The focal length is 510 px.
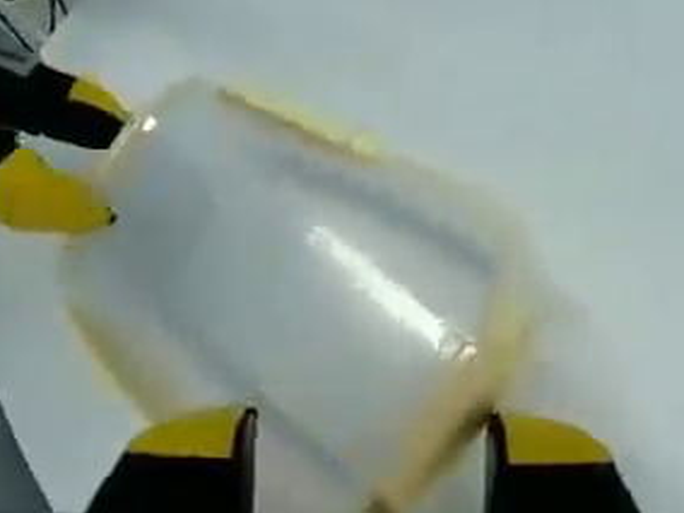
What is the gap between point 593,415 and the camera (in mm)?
161

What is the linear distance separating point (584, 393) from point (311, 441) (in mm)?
108

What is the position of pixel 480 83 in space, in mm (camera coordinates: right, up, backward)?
(66, 81, -223)

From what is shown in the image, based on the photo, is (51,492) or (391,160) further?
(51,492)

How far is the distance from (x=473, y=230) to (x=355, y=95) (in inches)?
3.93

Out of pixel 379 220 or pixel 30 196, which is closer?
pixel 30 196

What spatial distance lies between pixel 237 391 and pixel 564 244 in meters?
0.154

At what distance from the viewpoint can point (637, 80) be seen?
0.188 m

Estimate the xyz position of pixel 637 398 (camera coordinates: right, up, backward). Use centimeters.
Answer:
(10.3, -5.5, -15.5)

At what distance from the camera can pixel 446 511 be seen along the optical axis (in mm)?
172

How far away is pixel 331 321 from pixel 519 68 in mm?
144

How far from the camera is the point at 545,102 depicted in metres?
0.205

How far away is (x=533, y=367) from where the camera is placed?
0.176 metres

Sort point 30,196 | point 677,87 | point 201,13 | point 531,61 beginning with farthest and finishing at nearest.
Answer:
point 201,13 → point 531,61 → point 677,87 → point 30,196

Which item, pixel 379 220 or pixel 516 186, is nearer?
pixel 516 186

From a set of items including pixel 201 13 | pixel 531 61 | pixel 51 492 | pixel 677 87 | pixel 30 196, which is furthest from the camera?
pixel 201 13

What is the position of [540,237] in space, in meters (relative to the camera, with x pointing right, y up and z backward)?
(0.078, 0.006, -0.189)

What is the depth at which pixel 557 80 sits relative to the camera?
206mm

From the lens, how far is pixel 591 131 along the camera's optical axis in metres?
0.192

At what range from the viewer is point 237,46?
1.015ft

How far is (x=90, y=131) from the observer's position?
0.700 ft

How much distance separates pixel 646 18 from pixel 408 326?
0.185 m

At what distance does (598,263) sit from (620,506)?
123 millimetres
